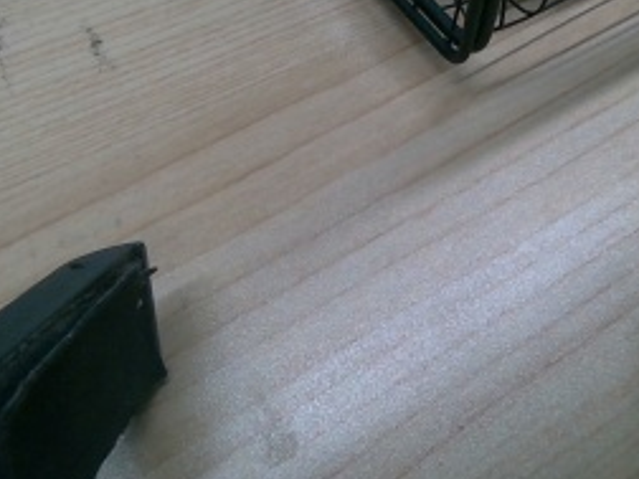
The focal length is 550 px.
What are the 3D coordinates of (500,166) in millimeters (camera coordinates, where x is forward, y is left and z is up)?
(112, -38, 15)

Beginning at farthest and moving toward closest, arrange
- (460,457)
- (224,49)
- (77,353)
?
1. (224,49)
2. (460,457)
3. (77,353)

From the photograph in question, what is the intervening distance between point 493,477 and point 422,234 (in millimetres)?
45

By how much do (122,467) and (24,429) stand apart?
0.126 feet

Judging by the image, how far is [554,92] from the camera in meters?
0.119

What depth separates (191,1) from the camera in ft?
0.456

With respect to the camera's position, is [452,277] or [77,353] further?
[452,277]

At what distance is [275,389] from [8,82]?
0.312 feet

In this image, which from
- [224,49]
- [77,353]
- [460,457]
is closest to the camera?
[77,353]

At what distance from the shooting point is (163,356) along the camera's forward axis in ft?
0.329

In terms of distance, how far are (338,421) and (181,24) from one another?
0.100 m

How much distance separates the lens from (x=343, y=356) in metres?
0.098

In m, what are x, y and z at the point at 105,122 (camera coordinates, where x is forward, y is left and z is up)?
(0.124, 0.047, 0.026)

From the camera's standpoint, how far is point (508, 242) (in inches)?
4.11

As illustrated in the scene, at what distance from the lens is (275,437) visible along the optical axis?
93 millimetres

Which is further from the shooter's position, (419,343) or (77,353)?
(419,343)

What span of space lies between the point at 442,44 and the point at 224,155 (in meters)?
0.053

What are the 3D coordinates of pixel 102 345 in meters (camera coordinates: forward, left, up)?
(0.072, 0.027, -0.013)

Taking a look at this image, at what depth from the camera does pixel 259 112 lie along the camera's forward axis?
4.82 inches

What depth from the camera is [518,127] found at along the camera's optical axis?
0.116 metres

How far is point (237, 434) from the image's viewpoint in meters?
0.094

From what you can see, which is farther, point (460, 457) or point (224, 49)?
point (224, 49)

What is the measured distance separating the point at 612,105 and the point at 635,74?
1.1cm
